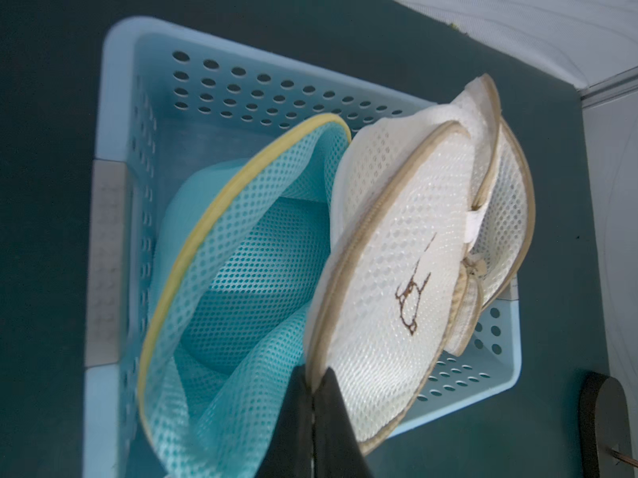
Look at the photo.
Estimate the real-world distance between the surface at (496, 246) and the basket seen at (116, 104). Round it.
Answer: Approx. 26 cm
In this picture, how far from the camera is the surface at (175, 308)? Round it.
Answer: Approx. 10 cm
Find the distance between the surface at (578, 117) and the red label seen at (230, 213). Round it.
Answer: I'd need a view that shows the red label, and this one doesn't.
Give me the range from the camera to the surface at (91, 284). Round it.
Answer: Approx. 10 cm
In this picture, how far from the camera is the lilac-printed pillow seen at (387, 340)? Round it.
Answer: I can't see the lilac-printed pillow here.
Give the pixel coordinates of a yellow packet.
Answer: I can't tell, because I don't see any yellow packet.
